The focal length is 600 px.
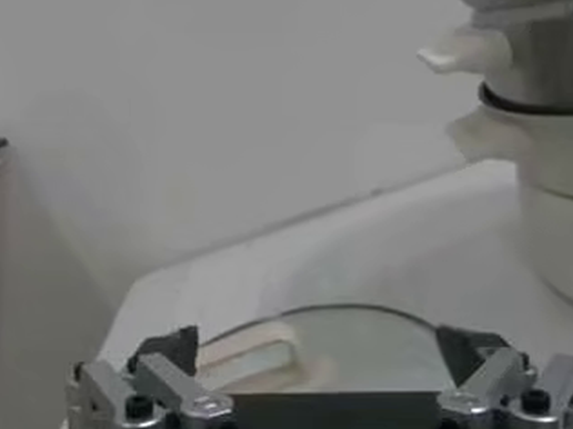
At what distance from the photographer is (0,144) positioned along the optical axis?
71.6 centimetres

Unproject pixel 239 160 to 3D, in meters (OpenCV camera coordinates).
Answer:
(-0.058, -0.066, 0.734)

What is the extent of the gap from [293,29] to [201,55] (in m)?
0.11

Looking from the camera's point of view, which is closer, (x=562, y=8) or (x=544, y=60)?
(x=562, y=8)

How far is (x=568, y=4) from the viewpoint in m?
0.30

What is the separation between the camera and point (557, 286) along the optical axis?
418 millimetres

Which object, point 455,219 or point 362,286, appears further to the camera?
point 455,219

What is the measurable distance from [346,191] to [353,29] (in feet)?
0.64

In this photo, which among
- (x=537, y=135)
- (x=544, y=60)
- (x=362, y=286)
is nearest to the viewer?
(x=544, y=60)

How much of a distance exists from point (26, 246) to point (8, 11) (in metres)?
0.29

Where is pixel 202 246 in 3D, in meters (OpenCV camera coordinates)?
(-0.107, 0.040, 0.771)

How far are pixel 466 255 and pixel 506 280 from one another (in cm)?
6.3

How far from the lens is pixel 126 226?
76.0 centimetres

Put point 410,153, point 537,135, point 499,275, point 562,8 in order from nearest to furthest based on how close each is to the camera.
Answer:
1. point 562,8
2. point 537,135
3. point 499,275
4. point 410,153

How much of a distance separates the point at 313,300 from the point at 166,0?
0.38 meters

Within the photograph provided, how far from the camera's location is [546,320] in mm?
415

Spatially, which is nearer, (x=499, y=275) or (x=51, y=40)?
(x=499, y=275)

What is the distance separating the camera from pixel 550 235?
400 mm

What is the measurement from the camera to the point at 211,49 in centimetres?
68.7

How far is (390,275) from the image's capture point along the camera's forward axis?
54.9cm

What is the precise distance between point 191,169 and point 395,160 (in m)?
0.25

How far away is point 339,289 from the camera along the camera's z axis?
55.6cm

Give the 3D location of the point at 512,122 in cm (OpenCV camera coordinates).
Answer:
(14.2, -5.8, 37.3)
